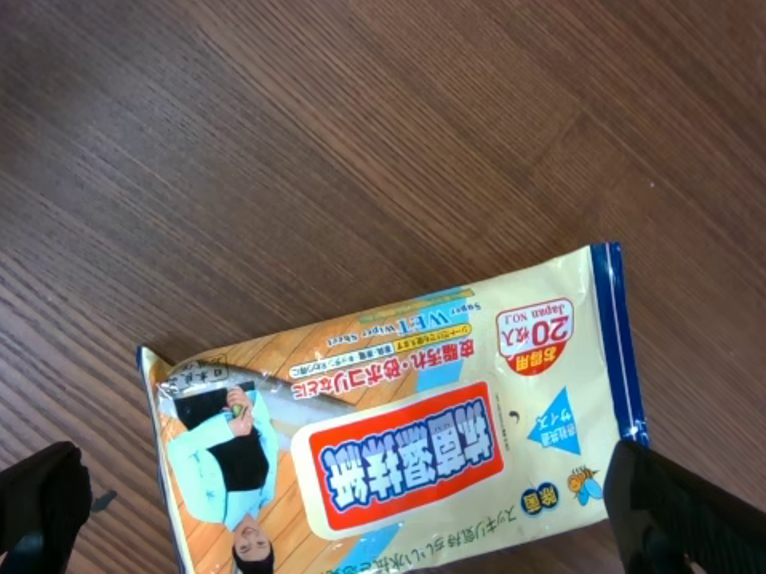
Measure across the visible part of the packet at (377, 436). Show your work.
Physical size ≈ 22.4 cm
Edges: (162, 485), (635, 378)
Size in pixels = sqrt((635 - 162)^2 + (485 - 378)^2) = 485 px
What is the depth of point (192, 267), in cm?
23.1
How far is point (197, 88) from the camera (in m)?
0.226
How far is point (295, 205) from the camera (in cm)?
23.6
